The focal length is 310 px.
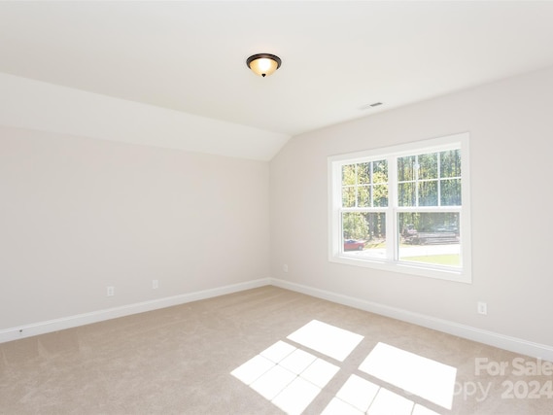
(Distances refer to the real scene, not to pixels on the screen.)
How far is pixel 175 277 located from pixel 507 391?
3.82 meters

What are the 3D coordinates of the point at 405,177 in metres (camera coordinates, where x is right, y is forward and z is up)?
(1.62, 3.95, 0.38)

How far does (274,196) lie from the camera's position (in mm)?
5589

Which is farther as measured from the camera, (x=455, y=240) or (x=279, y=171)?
(x=279, y=171)

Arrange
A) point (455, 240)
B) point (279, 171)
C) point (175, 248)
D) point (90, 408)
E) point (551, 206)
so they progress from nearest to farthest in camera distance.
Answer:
point (90, 408) < point (551, 206) < point (455, 240) < point (175, 248) < point (279, 171)

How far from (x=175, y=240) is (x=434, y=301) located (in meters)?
3.44

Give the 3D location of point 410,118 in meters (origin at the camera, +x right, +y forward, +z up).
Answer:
(1.60, 3.75, 1.07)

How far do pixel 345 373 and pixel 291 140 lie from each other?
3696 millimetres

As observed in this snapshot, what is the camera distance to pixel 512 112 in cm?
303

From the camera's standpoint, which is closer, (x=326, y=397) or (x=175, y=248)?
(x=326, y=397)

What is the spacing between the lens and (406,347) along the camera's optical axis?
3045mm

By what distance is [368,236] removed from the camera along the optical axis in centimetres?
435

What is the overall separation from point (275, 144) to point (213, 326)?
3.07 meters

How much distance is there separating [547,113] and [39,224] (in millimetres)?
5187

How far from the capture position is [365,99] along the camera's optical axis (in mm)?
3513

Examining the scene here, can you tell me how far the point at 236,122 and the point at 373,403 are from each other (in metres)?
3.63

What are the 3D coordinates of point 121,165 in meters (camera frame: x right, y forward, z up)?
(-2.03, 3.94, 0.55)

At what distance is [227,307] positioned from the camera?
14.0 feet

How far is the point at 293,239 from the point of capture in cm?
524

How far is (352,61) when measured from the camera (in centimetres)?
262

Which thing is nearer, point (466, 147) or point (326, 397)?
point (326, 397)

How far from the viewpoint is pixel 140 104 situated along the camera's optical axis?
355 centimetres

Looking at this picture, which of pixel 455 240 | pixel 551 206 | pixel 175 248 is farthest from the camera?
pixel 175 248
